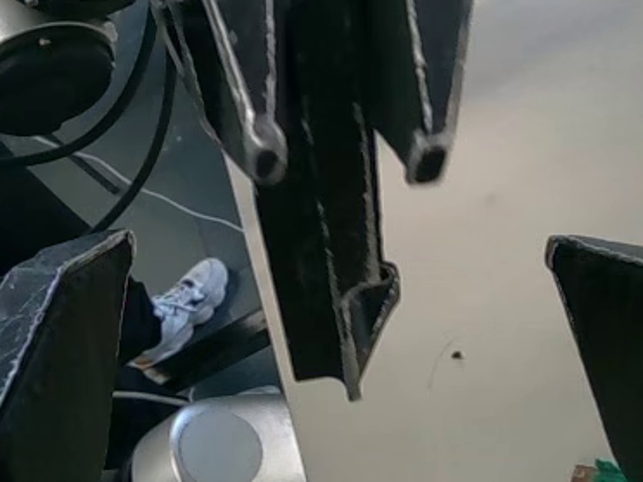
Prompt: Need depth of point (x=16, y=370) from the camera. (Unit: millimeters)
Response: Approximately 64 mm.

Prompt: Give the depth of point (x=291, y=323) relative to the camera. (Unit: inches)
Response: Approximately 4.2 in.

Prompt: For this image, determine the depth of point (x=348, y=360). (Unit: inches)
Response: Approximately 4.4 in.

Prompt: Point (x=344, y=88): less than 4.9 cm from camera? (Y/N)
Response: N.

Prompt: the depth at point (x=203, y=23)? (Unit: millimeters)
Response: Approximately 76 mm.

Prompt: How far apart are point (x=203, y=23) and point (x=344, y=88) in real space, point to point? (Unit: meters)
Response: Approximately 0.020 m.

